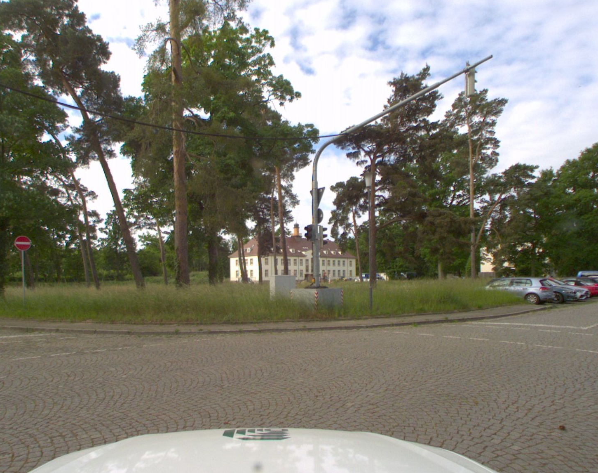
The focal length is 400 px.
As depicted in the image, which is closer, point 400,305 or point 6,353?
point 6,353

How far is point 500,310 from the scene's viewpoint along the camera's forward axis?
60.1 feet

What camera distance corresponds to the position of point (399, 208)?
1221 inches

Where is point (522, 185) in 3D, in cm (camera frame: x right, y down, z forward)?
(3436, -752, 6878)

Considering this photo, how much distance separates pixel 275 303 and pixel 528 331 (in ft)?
25.4

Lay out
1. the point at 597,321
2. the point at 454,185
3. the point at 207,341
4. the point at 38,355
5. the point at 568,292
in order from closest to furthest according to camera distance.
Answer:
the point at 38,355, the point at 207,341, the point at 597,321, the point at 568,292, the point at 454,185

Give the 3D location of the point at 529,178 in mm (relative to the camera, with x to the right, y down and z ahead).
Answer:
(35552, -8643, 69228)

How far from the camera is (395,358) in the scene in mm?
7552

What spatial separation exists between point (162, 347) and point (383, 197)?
67.2ft

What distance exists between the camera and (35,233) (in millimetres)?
20708

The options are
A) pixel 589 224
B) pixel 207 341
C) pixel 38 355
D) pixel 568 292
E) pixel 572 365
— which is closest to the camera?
pixel 572 365

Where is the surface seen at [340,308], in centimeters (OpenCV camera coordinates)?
(144, 265, 1485)

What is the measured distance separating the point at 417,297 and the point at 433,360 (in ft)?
33.0

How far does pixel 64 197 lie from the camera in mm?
48609

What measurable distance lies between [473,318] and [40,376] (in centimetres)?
1433

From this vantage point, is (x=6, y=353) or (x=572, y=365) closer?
(x=572, y=365)

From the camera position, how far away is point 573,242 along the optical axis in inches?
3065

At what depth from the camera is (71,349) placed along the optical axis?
8626 mm

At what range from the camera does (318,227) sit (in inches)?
628

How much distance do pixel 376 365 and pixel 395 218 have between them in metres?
23.1

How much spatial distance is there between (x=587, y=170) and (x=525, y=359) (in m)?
91.7

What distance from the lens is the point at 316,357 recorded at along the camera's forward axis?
7.61 meters

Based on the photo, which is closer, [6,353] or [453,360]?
[453,360]
